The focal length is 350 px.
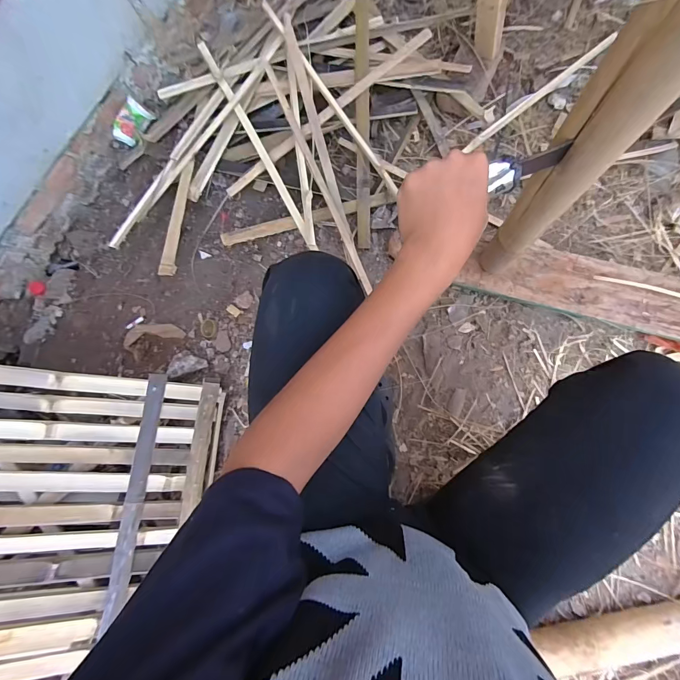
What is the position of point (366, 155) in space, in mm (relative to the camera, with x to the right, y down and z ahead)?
(58, -384, 721)

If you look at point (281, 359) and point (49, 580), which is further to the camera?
point (49, 580)

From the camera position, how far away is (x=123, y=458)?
709 millimetres

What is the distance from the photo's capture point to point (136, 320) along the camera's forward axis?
807mm

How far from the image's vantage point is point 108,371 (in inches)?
33.30

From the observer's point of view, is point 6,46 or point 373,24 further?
point 373,24

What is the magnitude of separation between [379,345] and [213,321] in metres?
0.581

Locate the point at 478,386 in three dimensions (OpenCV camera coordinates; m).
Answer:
(0.287, 0.096, 0.702)

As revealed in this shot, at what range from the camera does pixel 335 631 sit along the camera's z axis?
25.9 cm

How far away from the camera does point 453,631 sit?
0.267 meters

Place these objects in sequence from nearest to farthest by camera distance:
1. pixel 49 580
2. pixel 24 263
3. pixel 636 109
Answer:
pixel 636 109, pixel 49 580, pixel 24 263

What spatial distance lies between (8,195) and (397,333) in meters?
0.920

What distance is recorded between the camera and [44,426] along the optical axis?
648mm

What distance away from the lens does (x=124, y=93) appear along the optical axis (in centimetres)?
82.2

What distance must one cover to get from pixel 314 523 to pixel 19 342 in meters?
0.917

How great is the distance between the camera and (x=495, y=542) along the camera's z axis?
1.228ft

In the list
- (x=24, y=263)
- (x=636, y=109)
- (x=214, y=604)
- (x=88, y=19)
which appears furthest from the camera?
(x=24, y=263)

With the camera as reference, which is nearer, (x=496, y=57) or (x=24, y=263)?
(x=496, y=57)

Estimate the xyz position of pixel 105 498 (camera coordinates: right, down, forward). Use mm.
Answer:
(-447, 304, 712)

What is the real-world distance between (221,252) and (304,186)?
26.0cm

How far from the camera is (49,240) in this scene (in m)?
0.868

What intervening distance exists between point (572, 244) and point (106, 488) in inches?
40.98

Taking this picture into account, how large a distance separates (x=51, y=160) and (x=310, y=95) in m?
0.573
